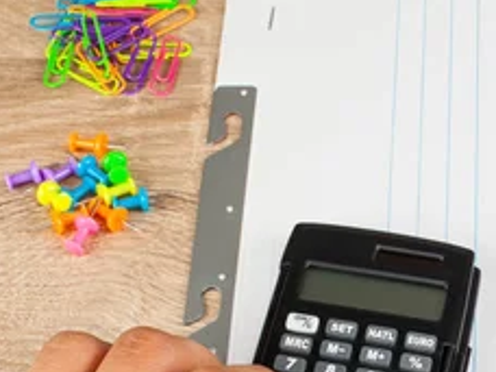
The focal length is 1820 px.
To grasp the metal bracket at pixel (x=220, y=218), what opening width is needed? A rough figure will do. The physical width of the metal bracket at pixel (x=220, y=218) comes out to 0.02m.
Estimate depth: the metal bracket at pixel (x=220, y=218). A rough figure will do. Judging by eye, the metal bracket at pixel (x=220, y=218) is 0.75m from the camera.
